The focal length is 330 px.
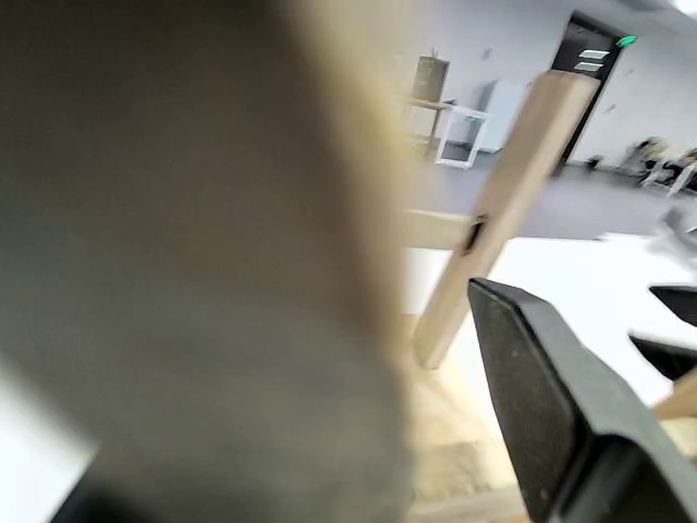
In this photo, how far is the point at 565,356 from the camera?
0.201 feet

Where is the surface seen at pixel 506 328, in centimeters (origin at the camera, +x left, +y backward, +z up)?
(-3.2, -7.3, -1.1)

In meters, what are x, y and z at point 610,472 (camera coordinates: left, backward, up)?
(-0.038, -0.050, -0.029)

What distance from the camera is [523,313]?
70mm

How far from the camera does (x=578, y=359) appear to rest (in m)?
0.062

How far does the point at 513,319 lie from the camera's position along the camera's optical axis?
0.070 meters

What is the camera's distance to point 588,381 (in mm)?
58

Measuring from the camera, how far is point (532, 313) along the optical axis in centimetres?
7.0

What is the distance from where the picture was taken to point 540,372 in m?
0.061

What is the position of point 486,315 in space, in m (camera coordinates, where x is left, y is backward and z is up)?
(-0.032, -0.084, -0.009)

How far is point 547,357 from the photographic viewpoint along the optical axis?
0.199 ft

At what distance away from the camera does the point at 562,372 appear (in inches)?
2.28
